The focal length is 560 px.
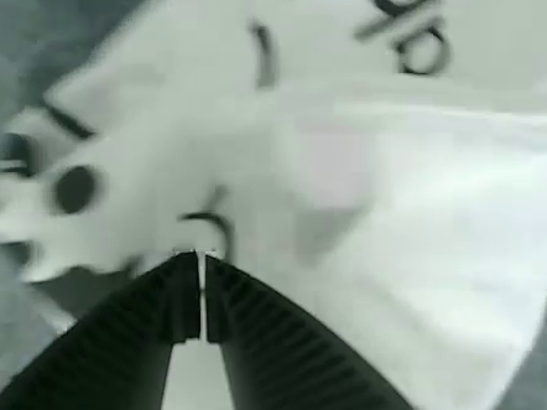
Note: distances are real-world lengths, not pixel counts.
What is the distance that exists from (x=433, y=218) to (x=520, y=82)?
0.123 feet

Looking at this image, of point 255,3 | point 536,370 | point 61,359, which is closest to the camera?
point 61,359

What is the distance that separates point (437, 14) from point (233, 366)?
0.299 ft

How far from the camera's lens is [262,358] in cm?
10.0

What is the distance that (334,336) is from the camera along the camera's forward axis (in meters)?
0.103

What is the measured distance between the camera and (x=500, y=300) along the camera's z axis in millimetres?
140

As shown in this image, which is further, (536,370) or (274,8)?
(536,370)

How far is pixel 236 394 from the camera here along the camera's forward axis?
0.322ft

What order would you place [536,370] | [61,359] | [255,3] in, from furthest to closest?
[536,370] → [255,3] → [61,359]

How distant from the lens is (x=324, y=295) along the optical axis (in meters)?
0.138

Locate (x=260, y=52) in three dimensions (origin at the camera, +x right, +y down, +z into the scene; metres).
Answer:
(-0.003, -0.037, 0.135)

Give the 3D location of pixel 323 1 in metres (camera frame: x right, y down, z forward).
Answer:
(0.012, -0.048, 0.131)

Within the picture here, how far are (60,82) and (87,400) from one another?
91mm

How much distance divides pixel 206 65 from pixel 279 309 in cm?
6.2

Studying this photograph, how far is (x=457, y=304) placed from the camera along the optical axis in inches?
5.50

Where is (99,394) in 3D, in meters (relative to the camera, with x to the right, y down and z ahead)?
(-0.028, 0.030, 0.089)

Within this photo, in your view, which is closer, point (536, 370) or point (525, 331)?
point (525, 331)

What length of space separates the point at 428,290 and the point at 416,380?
0.98 inches

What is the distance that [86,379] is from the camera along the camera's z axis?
9.1 cm

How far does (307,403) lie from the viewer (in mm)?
89

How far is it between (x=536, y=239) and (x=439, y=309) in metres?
0.027

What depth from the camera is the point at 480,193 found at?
0.426 ft

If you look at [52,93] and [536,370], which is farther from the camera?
[536,370]
